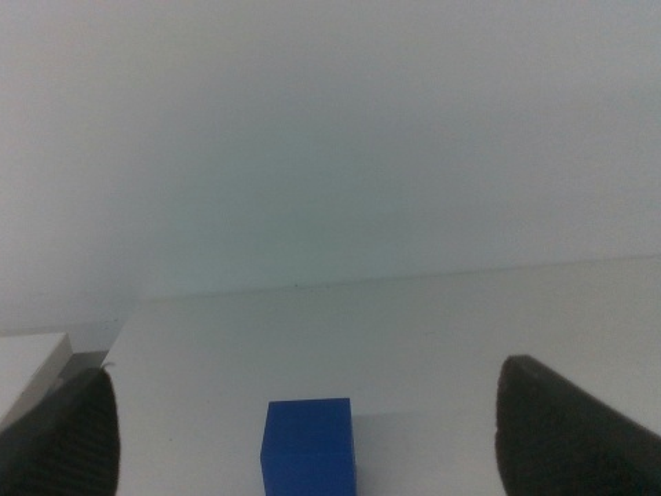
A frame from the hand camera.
The range from the camera to the point at [164, 342] is 57 cm.
The range from the camera to the point at [236, 240] is 63 cm.
The range from the camera to the point at [654, 157] is 61 cm.
The range from the camera to the point at [657, 259] is 64 cm.
The range from the camera to the point at [419, 261] is 65 cm.
